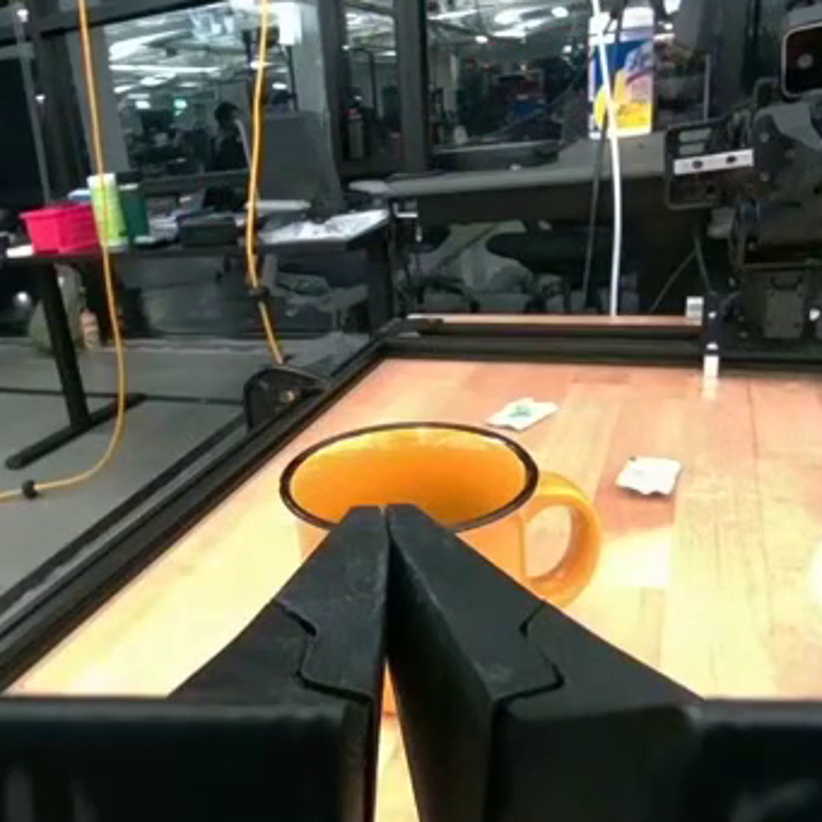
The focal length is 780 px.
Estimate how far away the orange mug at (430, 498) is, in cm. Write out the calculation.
True span ≈ 15.1 cm
Opposite edges: (285, 469), (602, 533)
Span in pixels = √((602 − 285)² + (533 − 469)²) = 323 px
Distance from the camera = focal length × true span ÷ span in pixels = 780 × 15.1 ÷ 323 = 36.5 cm
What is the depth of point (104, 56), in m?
3.913
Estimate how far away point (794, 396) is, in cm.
62.6
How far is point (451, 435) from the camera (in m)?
0.390
